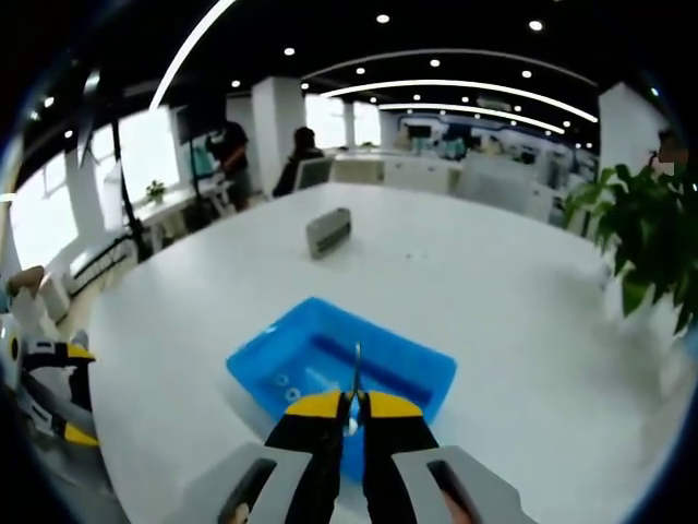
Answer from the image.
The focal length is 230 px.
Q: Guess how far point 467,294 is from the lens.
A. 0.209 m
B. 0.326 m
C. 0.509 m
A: B
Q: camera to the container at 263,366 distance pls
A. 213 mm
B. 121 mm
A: A
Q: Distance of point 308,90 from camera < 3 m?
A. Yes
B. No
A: B
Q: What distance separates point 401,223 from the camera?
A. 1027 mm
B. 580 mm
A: B
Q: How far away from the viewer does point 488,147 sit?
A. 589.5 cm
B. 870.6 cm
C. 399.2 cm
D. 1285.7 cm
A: C
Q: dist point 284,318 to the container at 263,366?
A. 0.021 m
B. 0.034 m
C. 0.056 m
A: C
